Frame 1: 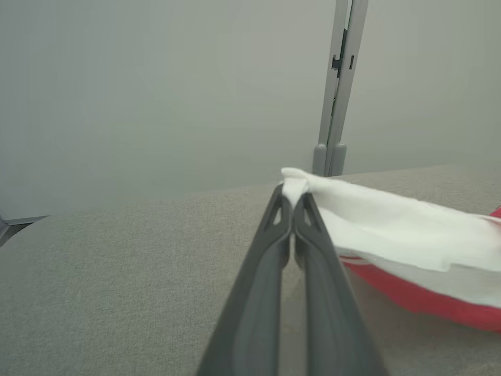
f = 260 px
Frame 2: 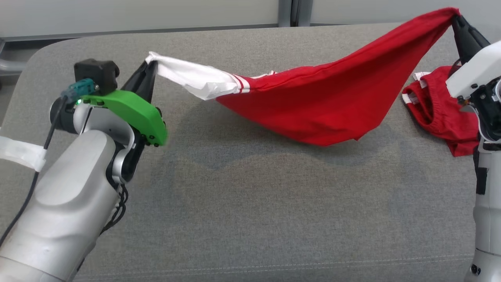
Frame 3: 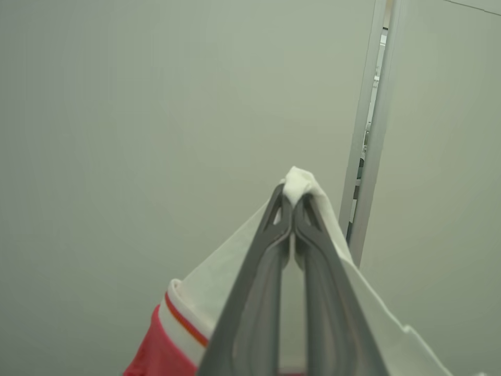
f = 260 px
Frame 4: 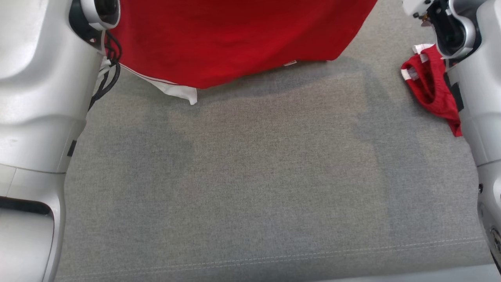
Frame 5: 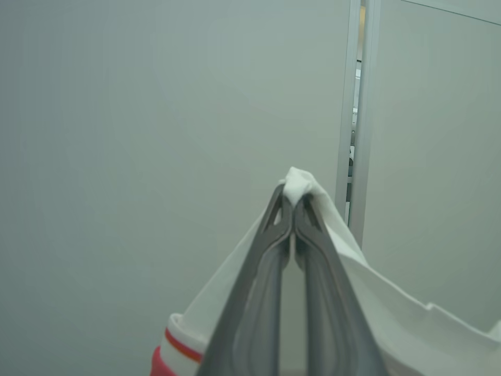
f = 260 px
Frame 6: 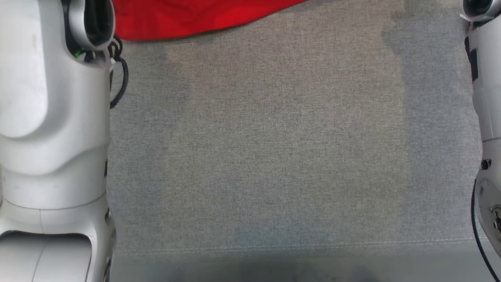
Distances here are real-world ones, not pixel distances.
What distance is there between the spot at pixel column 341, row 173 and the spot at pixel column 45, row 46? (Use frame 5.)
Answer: Around 68.9 cm
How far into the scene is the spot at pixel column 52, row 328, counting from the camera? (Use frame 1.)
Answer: Around 27.3 cm
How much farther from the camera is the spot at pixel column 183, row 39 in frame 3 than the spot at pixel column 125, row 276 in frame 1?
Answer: 12.1 cm
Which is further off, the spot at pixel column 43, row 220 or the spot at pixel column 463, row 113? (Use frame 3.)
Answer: The spot at pixel column 43, row 220
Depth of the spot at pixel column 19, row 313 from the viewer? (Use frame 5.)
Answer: Around 55.5 cm
